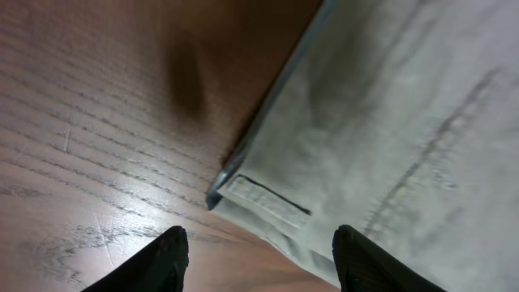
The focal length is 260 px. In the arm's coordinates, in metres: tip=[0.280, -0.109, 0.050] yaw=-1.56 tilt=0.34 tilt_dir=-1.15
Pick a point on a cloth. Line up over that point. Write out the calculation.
Cloth: at (383, 154)
Spot straight below the gripper: (236, 191)
Error right in the image ≈ 0.091 m
Error up in the image ≈ 0.009 m
Image right, in the arm's axes = (cos(yaw), sin(yaw)) = (cos(-1.56), sin(-1.56)) = (0.011, -1.000)
Image up, in the arm's axes = (-sin(yaw), cos(yaw)) = (1.000, 0.011)
Move = error right * image right + error up * image up = 0.091 * (0.011, -1.000) + 0.009 * (1.000, 0.011) = (0.010, -0.091) m
Goal = tip + move = (0.280, -0.109) + (0.010, -0.091) = (0.290, -0.200) m
Distance to move = sqrt(0.010^2 + (-0.091)^2) = 0.092 m
Lined up before moving (within 0.02 m)? 0.092 >= 0.02, so no
